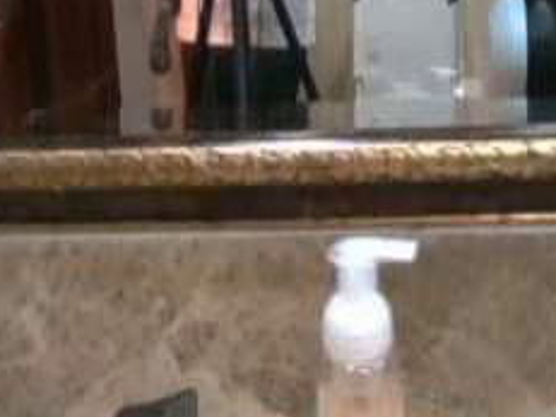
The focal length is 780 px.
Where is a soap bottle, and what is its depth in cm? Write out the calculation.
Pixel: (359, 389)
Edges: (324, 368), (396, 373)
Span in pixels = √((396 − 324)² + (373 − 368)²) = 72 px
Actual span ≈ 4.3 cm
Distance from the camera = focal length × actual span / span in pixels = 780 × 4.3 / 72 = 46.6 cm
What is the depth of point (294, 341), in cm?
58.4
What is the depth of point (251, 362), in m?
0.59
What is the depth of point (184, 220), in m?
0.57
